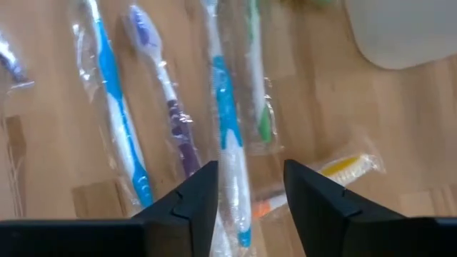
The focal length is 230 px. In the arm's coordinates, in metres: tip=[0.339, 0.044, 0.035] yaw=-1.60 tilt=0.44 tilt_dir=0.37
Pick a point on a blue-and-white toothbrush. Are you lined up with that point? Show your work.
Blue-and-white toothbrush: at (228, 135)
Spot straight below the gripper: (261, 159)
Error right in the image ≈ -0.018 m
Error up in the image ≈ 0.015 m
Image right, in the arm's axes = (cos(yaw), sin(yaw)) = (cos(-1.60), sin(-1.60)) = (-0.029, -1.000)
Image up, in the arm's axes = (-sin(yaw), cos(yaw)) = (1.000, -0.029)
Move = error right × image right + error up × image up = -0.018 × (-0.029, -1.000) + 0.015 × (1.000, -0.029) = (0.016, 0.018) m
Target = tip + move = (0.339, 0.044) + (0.016, 0.018) = (0.355, 0.062) m
Distance to move = √(0.016² + 0.018²) = 0.024 m
Lined up (within 0.02 m)? 0.024 ≥ 0.02, so no
